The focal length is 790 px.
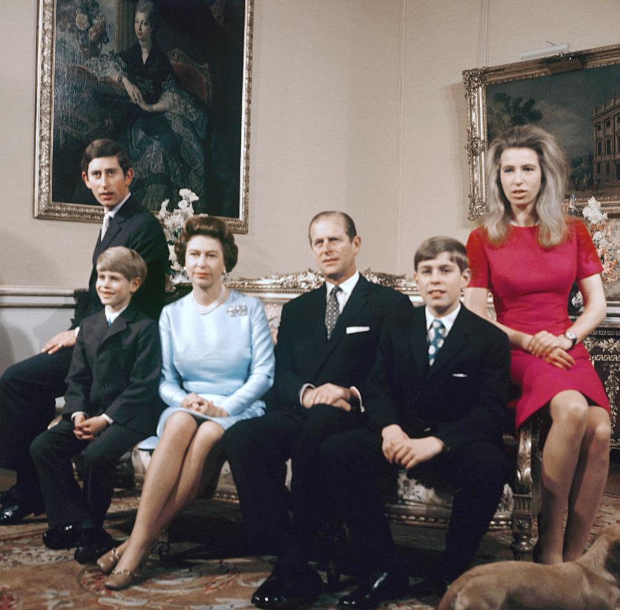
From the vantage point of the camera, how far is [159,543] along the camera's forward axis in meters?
3.16

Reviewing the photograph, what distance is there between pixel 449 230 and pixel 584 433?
3826mm

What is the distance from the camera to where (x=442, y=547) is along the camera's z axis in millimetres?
3482

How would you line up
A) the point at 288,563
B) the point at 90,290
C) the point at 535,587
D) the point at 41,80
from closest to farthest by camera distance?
the point at 535,587 → the point at 288,563 → the point at 90,290 → the point at 41,80

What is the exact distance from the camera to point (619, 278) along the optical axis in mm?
5582

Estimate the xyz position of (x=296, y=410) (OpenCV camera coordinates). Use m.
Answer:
(-0.06, 0.43, 3.20)

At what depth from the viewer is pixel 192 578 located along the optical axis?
2.97 metres

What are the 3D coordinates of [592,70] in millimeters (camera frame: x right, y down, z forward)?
(2059, -1711, 5723)

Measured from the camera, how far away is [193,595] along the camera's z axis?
9.15 feet

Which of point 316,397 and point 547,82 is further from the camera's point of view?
point 547,82

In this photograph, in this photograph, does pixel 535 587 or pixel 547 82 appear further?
pixel 547 82

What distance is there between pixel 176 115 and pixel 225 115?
438 mm

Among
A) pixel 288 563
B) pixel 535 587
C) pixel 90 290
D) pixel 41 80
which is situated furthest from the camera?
pixel 41 80

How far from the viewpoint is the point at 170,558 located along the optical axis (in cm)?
320

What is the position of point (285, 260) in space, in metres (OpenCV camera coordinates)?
(-0.20, -0.36, 6.35)

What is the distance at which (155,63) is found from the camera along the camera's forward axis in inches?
218

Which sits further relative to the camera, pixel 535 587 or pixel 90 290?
pixel 90 290

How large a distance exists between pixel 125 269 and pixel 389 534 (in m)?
1.58

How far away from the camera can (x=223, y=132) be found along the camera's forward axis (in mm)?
5945

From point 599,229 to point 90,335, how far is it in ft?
11.0

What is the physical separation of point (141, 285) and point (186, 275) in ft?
4.90

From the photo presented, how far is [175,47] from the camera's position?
566cm

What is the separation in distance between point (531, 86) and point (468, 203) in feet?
3.35
